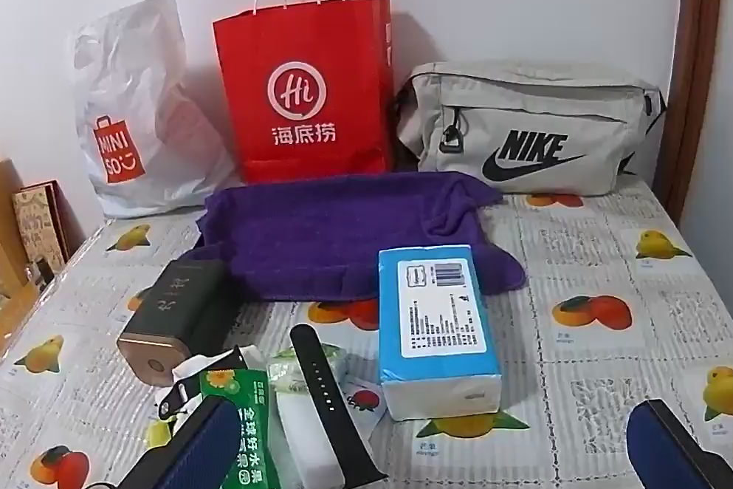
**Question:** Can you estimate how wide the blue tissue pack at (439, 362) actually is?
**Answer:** Best guess: 8.7 cm.

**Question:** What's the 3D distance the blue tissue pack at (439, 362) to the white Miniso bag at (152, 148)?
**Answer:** Around 50.2 cm, point to point.

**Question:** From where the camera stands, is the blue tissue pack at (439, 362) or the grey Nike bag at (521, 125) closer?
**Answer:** The blue tissue pack.

